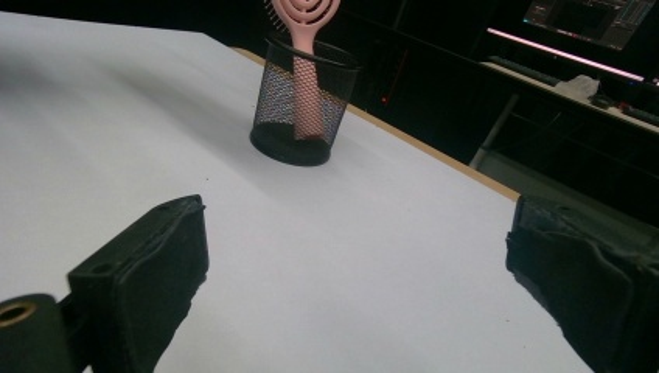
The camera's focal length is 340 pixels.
Query: How far off is the cup near <271, 101> from whoever took this picture?
Result: 294 mm
Query: What depth does the camera see the lit screen near <591, 14> at?
Result: 1277 mm
Query: what depth is the point at <577, 78> at
Result: 1098 mm
Query: Depth-wise, the point at <558, 84> or the point at <162, 233>: which comes first?
Result: The point at <162, 233>
Query: The point at <348, 33> vs the point at <22, 39>: is the first one nearer the camera?
Result: No
Query: I'm trying to figure out if the point at <24, 237> or the point at <586, 42> is closer to the camera. Which?
Result: The point at <24, 237>
Query: Give an estimate of the distance between the cup near <271, 101> and the point at <22, 39>.
Result: 301 mm
